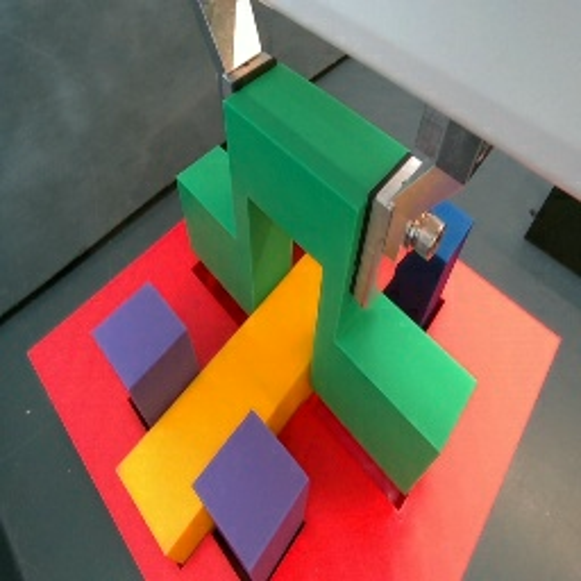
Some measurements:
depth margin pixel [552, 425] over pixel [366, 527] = 0.08 m.
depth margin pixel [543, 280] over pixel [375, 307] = 0.14 m.
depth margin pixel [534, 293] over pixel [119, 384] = 0.10 m.
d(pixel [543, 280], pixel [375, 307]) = 0.23 m.
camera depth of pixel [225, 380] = 0.17 m.
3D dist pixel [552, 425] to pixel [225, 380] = 0.23 m.
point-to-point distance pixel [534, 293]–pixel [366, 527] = 0.23 m.
